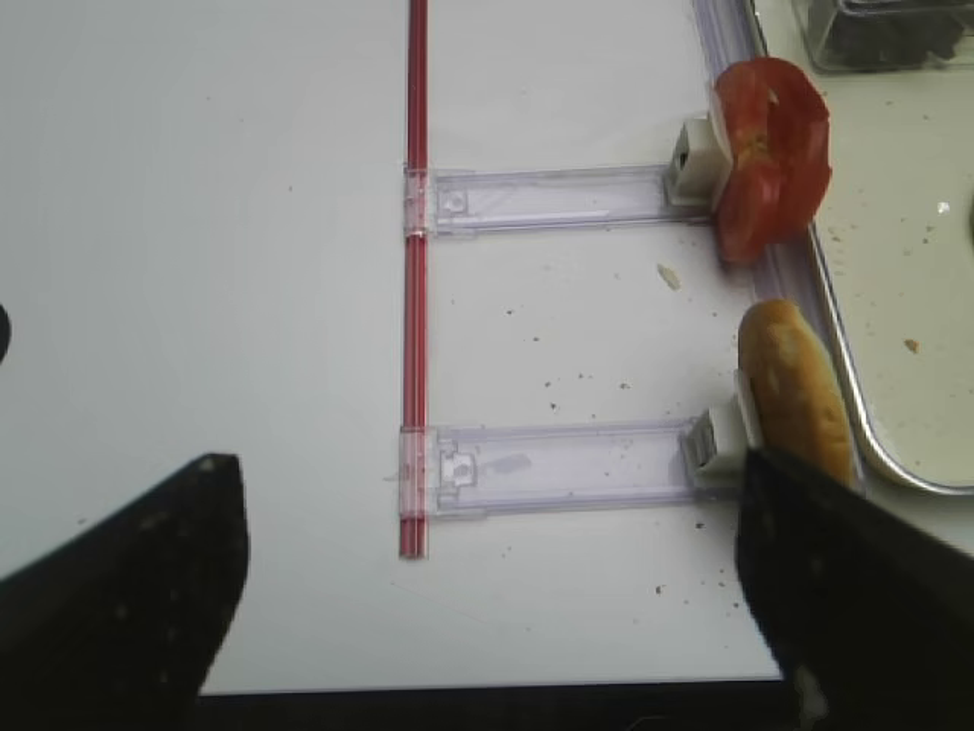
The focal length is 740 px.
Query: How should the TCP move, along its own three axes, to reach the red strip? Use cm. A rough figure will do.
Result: 3 cm to the left, 12 cm down and 16 cm forward to get there.
